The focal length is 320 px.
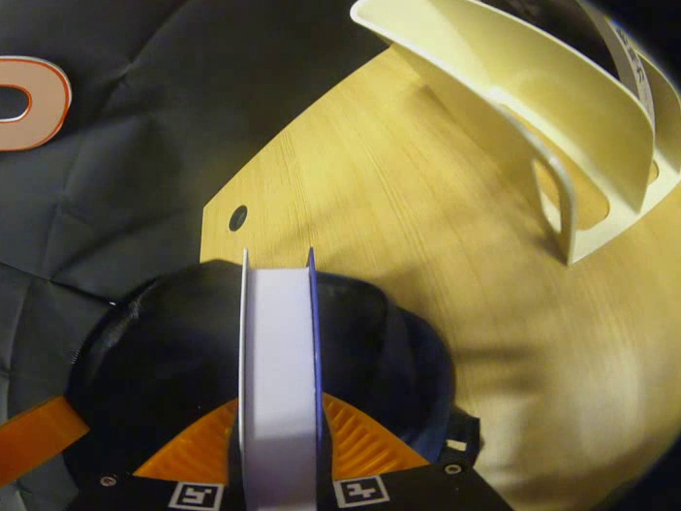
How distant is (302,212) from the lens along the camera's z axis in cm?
49.5

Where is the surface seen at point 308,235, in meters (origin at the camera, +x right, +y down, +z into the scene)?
(-0.048, -0.035, 0.471)

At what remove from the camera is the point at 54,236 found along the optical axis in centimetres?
48.1

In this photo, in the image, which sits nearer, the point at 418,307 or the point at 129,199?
the point at 418,307

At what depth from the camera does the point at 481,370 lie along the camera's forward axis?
23.3 cm

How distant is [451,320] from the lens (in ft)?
0.954

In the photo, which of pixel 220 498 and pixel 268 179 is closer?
pixel 220 498

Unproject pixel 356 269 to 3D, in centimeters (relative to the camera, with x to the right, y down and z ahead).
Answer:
(2.1, 1.9, 39.3)

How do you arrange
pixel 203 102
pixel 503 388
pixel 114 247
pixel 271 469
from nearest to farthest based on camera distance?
pixel 271 469
pixel 503 388
pixel 203 102
pixel 114 247

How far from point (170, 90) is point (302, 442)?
53.3 cm

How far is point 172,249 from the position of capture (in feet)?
2.365

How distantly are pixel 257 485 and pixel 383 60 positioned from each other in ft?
2.019

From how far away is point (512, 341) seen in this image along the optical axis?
0.757ft

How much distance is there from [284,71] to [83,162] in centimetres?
42.6

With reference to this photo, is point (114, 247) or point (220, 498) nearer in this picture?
point (220, 498)

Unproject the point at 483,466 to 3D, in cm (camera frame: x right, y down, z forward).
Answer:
(14.2, 19.9, 18.9)

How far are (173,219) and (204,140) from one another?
26.2 centimetres

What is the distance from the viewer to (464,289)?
29.5 cm

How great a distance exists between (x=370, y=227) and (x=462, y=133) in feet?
0.606

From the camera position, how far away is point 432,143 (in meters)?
0.364

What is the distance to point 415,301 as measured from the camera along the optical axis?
327 mm

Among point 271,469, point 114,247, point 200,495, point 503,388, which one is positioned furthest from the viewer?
point 114,247
